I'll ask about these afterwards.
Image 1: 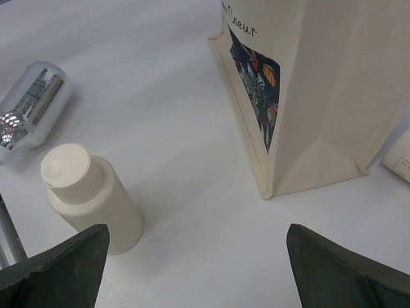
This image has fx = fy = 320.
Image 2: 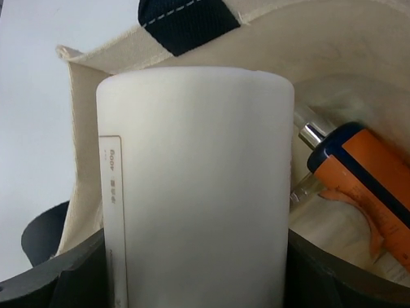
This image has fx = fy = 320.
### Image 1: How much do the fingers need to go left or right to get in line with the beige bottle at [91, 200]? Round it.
left by 4 inches

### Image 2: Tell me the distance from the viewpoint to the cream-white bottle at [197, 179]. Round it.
about 3 inches

